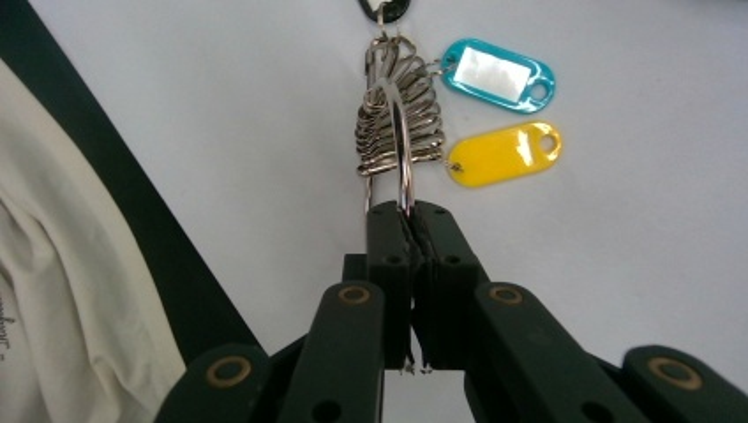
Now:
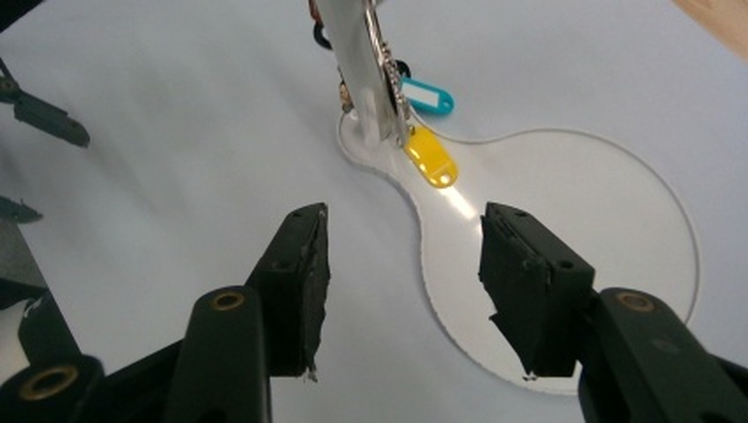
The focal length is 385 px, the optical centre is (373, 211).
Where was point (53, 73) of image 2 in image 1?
out of view
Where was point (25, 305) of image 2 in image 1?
out of view
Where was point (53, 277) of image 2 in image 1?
out of view
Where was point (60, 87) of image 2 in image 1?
out of view
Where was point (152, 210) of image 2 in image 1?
out of view
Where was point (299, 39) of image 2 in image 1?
out of view
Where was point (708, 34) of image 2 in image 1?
out of view
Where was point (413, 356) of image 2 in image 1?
out of view
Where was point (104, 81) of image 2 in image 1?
out of view
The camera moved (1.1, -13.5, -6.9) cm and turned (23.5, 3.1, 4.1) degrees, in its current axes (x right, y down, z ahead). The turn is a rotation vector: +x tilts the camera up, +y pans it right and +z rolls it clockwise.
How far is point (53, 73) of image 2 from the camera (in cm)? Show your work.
Same point in image 1: out of view, so can't triangulate
Estimated depth ≈ 34.2 cm
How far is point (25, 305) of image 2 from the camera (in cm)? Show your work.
Same point in image 1: out of view, so can't triangulate
Estimated depth ≈ 39.8 cm
